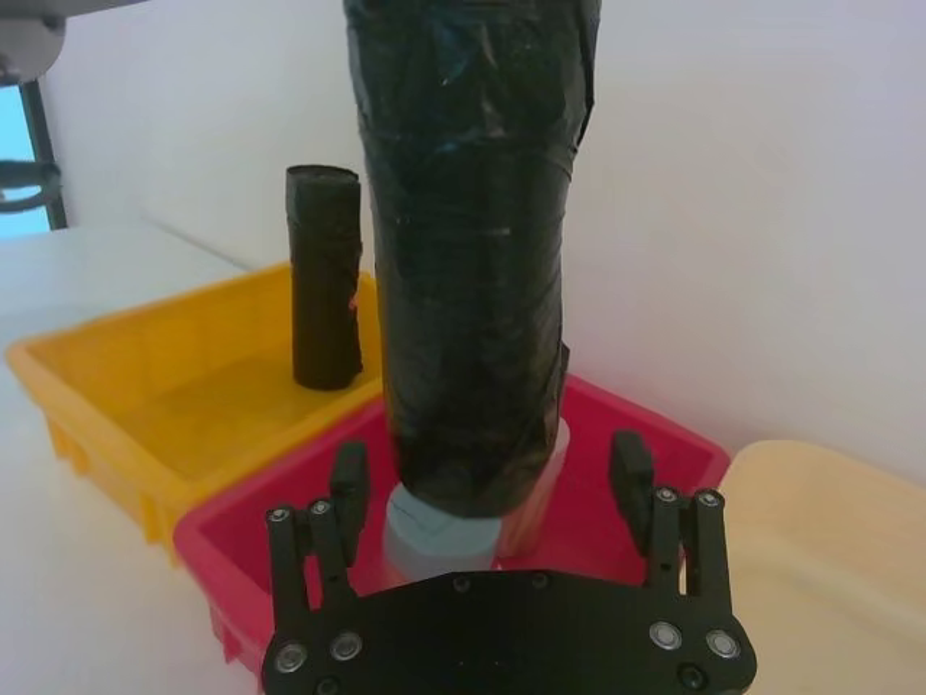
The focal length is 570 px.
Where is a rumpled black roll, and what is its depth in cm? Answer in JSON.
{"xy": [326, 277], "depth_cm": 38.4}
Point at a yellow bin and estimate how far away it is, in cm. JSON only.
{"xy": [132, 377], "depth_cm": 38.3}
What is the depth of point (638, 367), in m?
0.403
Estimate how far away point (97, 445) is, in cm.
27.1
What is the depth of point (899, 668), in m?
0.300
